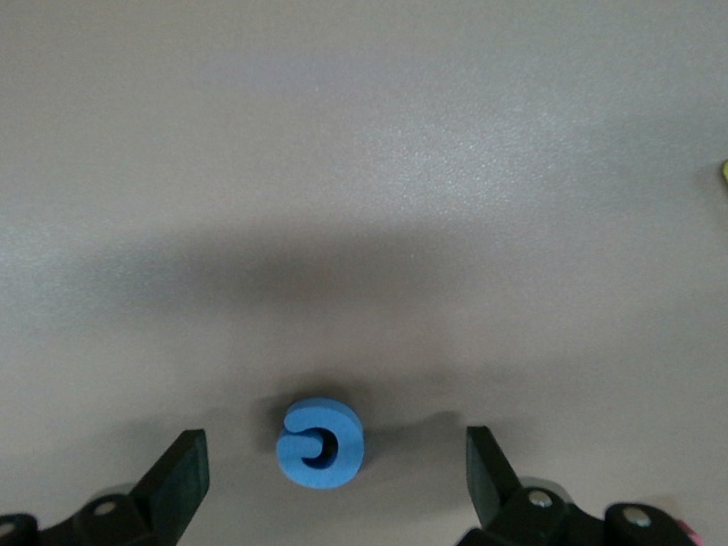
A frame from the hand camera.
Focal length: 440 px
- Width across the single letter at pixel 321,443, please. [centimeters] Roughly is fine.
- roughly 3 cm
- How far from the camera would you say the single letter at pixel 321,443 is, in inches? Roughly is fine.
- Maybe 6 in.
